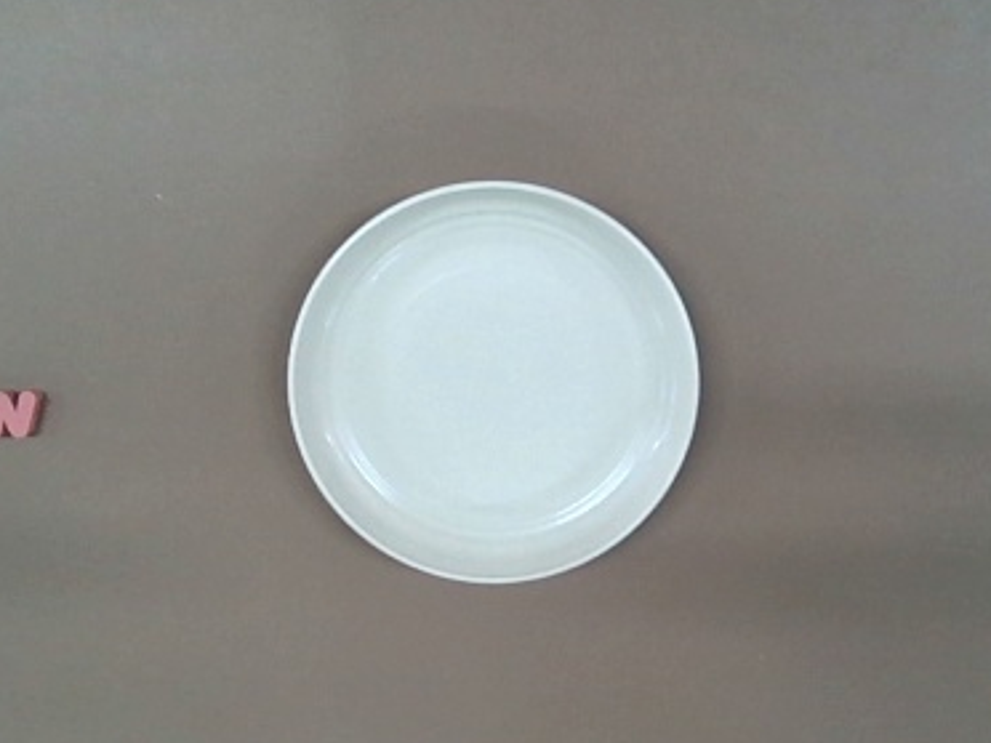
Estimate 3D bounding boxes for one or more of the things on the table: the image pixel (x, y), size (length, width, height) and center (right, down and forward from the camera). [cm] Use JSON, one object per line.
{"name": "white plate", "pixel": [491, 382], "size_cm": [19.4, 19.4, 1.9], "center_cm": [-0.1, 0.8, 51.5]}

